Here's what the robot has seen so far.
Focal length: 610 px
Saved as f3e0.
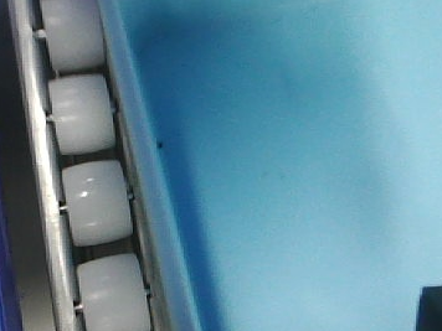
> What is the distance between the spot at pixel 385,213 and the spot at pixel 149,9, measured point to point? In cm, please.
12.0 cm.
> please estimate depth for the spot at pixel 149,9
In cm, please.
23.7 cm.
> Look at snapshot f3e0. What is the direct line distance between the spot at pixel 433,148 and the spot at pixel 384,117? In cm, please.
2.3 cm.
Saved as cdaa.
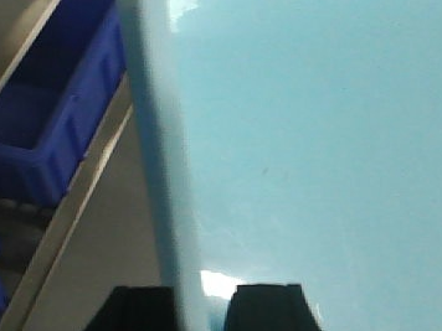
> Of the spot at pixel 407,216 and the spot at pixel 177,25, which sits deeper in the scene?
The spot at pixel 177,25.
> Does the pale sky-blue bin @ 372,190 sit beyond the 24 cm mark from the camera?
No.
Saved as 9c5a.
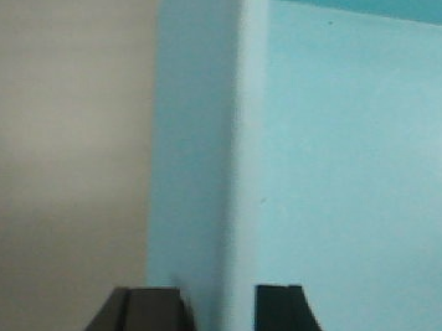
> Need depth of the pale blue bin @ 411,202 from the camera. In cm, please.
22.1 cm.
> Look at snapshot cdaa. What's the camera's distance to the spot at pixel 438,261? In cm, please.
17.6 cm.
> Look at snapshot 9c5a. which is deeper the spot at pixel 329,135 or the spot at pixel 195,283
The spot at pixel 329,135.
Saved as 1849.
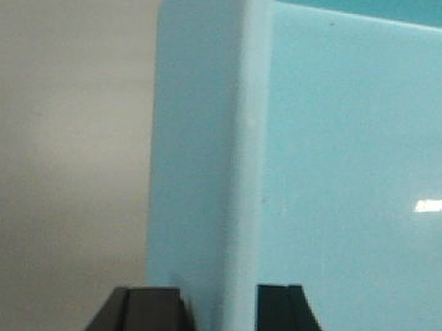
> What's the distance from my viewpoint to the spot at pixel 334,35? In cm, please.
21.7 cm.
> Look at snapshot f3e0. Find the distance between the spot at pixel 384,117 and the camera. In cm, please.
24.9 cm.
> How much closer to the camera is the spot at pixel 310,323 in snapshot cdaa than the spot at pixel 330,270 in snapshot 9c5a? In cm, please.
12.6 cm.
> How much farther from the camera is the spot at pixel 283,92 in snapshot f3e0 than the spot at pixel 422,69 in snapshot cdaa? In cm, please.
4.7 cm.
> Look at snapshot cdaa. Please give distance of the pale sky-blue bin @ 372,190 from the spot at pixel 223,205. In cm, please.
4.4 cm.
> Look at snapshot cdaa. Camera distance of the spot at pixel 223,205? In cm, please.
17.9 cm.
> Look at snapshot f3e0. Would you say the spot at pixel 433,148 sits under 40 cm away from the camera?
Yes.
